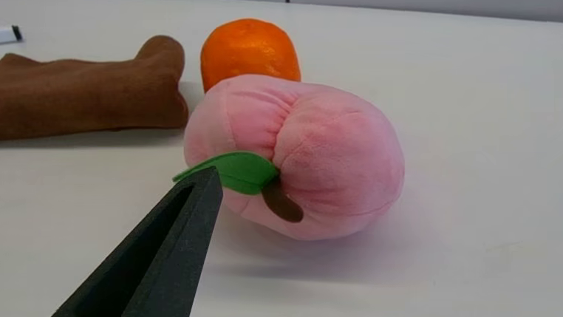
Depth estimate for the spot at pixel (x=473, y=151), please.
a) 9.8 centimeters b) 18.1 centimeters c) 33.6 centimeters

c) 33.6 centimeters

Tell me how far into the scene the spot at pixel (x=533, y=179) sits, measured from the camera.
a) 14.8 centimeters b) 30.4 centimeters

b) 30.4 centimeters

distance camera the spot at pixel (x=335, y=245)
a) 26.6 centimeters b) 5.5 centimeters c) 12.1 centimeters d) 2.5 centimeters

a) 26.6 centimeters

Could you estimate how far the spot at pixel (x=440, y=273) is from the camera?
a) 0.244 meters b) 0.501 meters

a) 0.244 meters

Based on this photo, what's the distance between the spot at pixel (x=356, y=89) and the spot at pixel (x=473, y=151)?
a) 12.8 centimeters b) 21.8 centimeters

a) 12.8 centimeters

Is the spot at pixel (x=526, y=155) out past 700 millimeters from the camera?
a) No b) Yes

a) No

